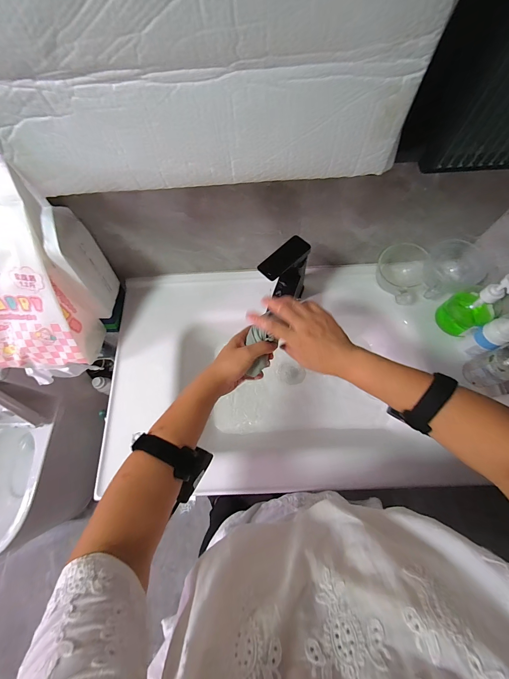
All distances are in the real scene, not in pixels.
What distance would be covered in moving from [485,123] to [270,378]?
0.558 metres

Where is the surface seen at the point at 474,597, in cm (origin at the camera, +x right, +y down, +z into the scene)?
(15.8, 18.5, 20.7)

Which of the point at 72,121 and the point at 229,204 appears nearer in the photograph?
the point at 72,121

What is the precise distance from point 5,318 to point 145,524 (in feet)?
1.531

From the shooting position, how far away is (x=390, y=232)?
0.567m

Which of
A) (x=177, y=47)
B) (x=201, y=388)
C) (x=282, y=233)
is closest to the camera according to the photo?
(x=177, y=47)

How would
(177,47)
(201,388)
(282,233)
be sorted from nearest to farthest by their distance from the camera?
(177,47) < (201,388) < (282,233)

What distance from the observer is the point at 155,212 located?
49.8 centimetres

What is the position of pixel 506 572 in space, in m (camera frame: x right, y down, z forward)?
(0.180, 0.166, 0.206)

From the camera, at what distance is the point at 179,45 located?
20.9 cm

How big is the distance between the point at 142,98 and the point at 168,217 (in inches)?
10.90

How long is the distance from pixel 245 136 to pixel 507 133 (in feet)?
0.941

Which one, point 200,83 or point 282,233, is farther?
point 282,233

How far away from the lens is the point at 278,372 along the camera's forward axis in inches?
27.61

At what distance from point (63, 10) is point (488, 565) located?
0.503 meters

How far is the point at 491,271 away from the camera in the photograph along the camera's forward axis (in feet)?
1.899

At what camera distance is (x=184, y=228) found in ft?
1.764

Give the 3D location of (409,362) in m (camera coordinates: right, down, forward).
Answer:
(0.351, 0.051, 0.637)

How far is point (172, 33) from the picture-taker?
202 mm

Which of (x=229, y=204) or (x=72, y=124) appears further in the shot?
(x=229, y=204)

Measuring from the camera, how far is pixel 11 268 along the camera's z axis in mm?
458

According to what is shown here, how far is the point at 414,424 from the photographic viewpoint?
36.7cm

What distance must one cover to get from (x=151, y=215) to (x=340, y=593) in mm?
569
